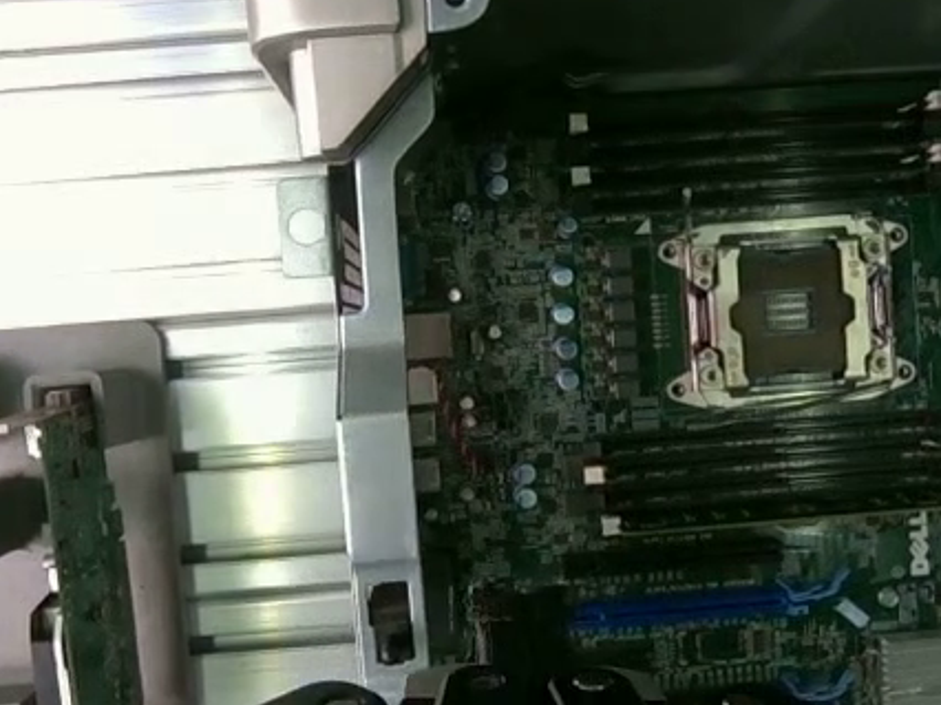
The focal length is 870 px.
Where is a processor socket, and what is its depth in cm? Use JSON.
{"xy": [789, 301], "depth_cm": 35.1}
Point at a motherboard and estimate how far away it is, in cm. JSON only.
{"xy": [769, 365], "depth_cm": 35.2}
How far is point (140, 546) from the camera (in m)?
0.368
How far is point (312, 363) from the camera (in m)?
0.369
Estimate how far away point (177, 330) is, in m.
0.369
